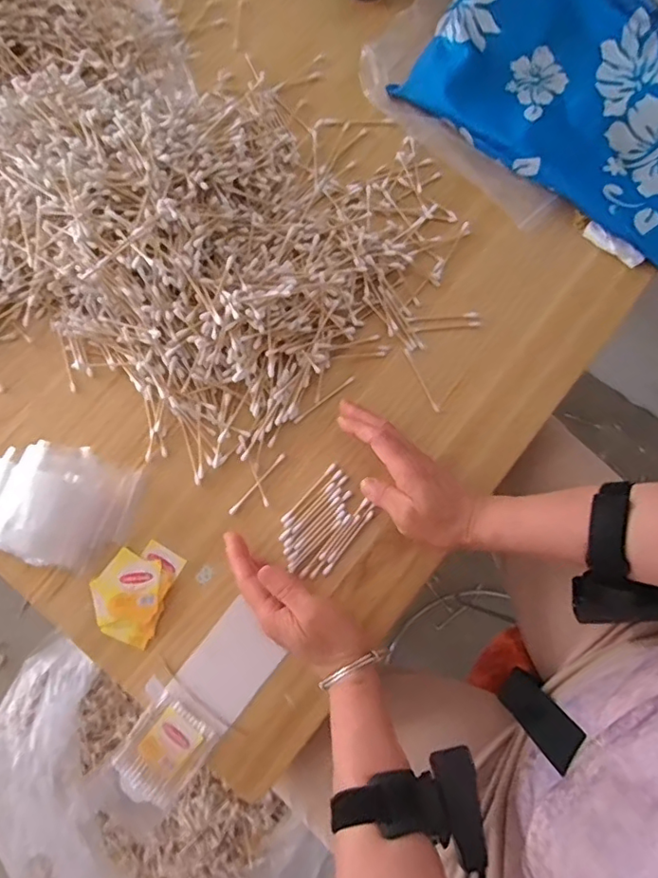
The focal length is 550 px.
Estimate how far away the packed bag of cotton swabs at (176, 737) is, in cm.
45.0
